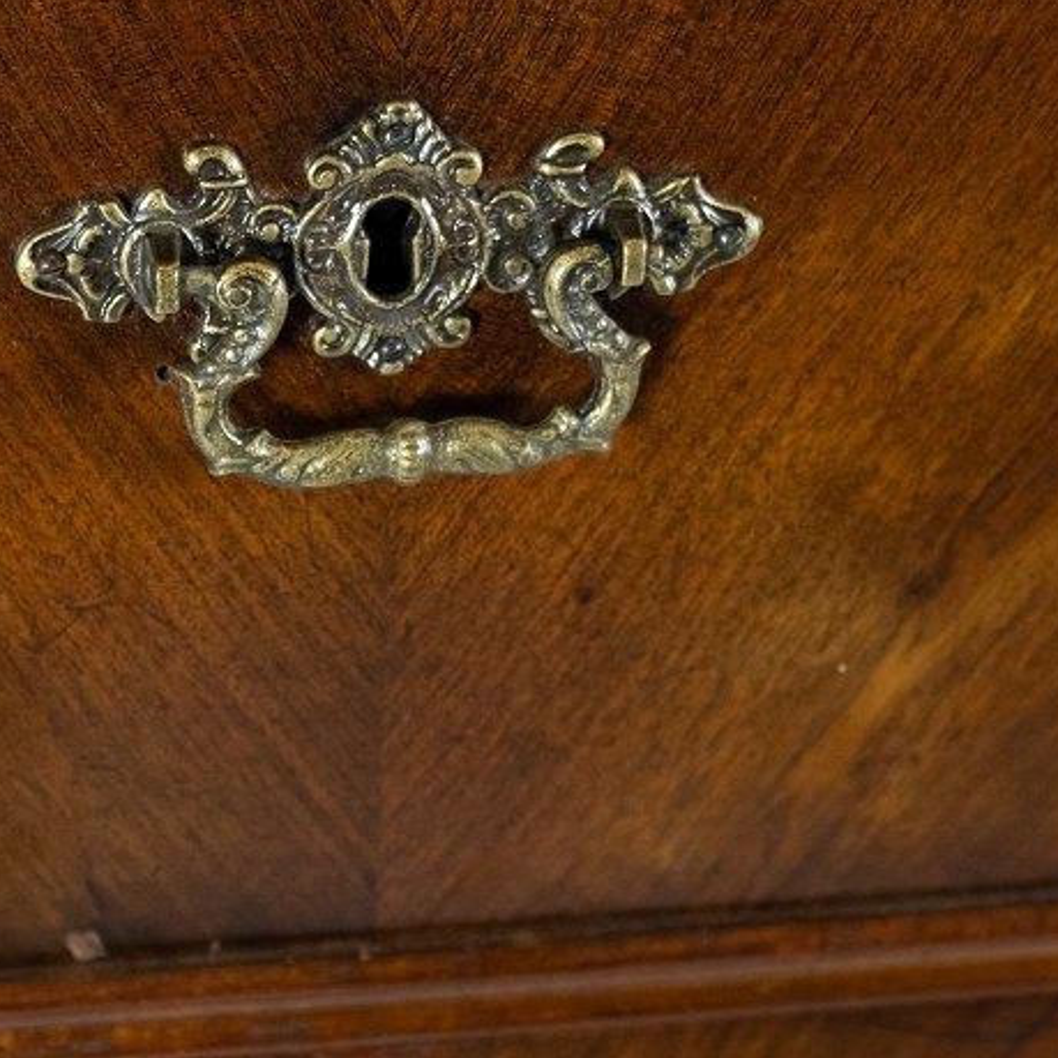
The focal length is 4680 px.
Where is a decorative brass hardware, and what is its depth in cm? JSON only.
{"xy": [390, 282], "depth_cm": 75.1}
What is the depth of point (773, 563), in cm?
79.4
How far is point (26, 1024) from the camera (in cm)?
82.0
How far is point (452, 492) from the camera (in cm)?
77.7
